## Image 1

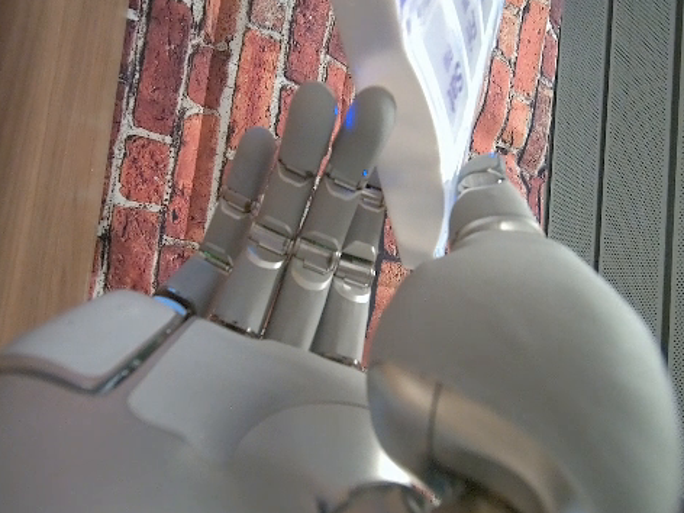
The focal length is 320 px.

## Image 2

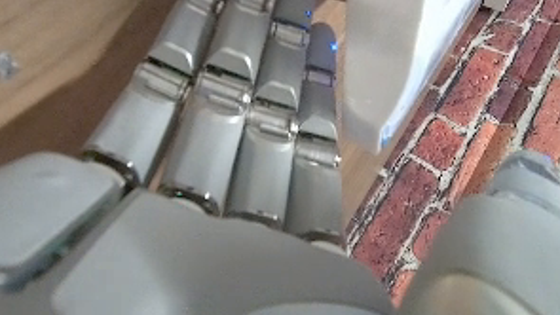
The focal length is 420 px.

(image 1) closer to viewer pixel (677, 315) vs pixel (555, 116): pixel (677, 315)
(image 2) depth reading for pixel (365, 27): 12 cm
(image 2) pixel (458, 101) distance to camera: 71 cm
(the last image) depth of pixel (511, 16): 80 cm
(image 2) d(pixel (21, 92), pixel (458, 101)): 70 cm
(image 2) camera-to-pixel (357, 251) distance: 58 cm
